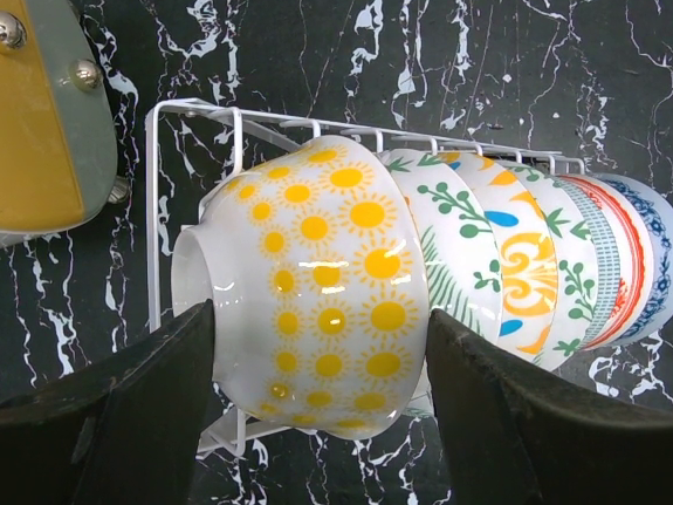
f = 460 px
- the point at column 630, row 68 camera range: 35.9 cm.
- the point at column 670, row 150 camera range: 36.1 cm.
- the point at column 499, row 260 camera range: 16.6 cm.
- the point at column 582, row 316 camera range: 20.8 cm.
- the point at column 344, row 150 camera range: 16.0 cm.
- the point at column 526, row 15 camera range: 36.3 cm.
